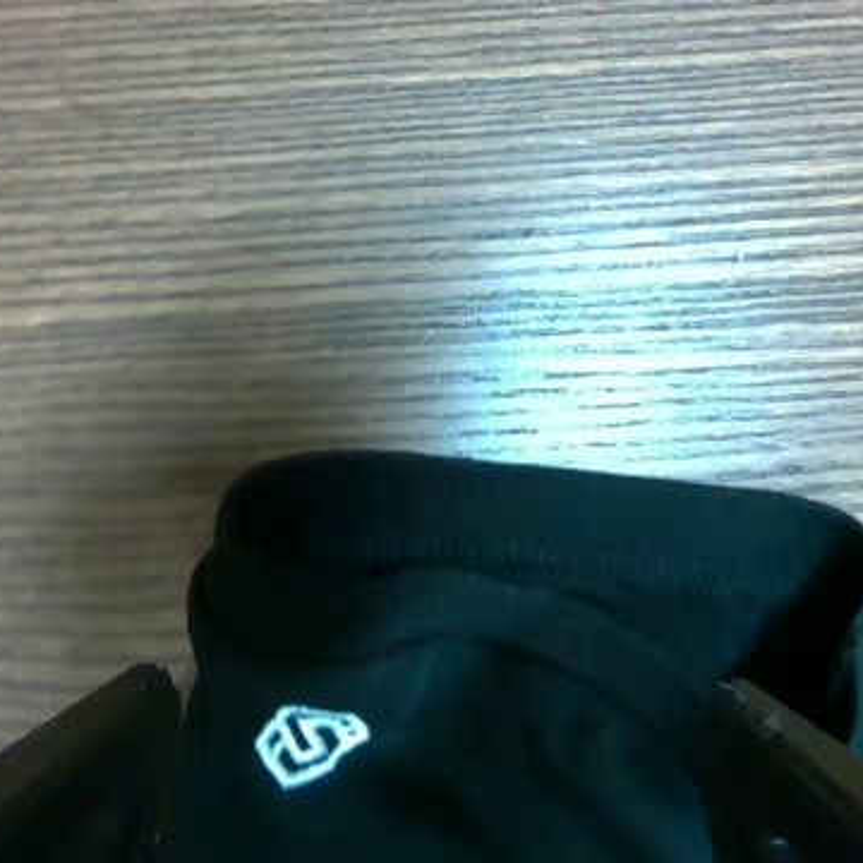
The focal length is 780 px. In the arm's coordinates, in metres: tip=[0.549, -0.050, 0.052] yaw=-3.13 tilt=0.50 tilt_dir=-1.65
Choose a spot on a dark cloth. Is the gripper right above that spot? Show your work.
Dark cloth: pixel (509, 610)
Going straight down, the gripper lands at: (428, 629)
Error right in the picture ≈ 0.015 m
Error up in the picture ≈ 0.003 m
Picture right, in the arm's axes = (cos(yaw), sin(yaw)) = (cos(-3.13), sin(-3.13)) = (-1.000, -0.012)
Picture up, in the arm's axes = (-sin(yaw), cos(yaw)) = (0.012, -1.000)
Move = error right × picture right + error up × picture up = 0.015 × (-1.000, -0.012) + 0.003 × (0.012, -1.000) = (-0.015, -0.003) m
New position = tip + move = (0.549, -0.050) + (-0.015, -0.003) = (0.534, -0.053) m
Distance to move = √((-0.015)² + (-0.003)²) = 0.015 m
Lined up (within 0.02 m)? 0.015 < 0.02, so yes
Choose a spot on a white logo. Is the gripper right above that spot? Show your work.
White logo: pixel (308, 739)
Going straight down, the gripper lands at: (428, 629)
Error right in the picture ≈ -0.021 m
Error up in the picture ≈ -0.019 m
Picture right, in the arm's axes = (cos(yaw), sin(yaw)) = (cos(-3.13), sin(-3.13)) = (-1.000, -0.012)
Picture up, in the arm's axes = (-sin(yaw), cos(yaw)) = (0.012, -1.000)
Move = error right × picture right + error up × picture up = -0.021 × (-1.000, -0.012) + (-0.019) × (0.012, -1.000) = (0.021, 0.019) m
New position = tip + move = (0.549, -0.050) + (0.021, 0.019) = (0.570, -0.031) m
Distance to move = √(0.021² + 0.019²) = 0.028 m
Lined up (within 0.02 m)? 0.028 ≥ 0.02, so no
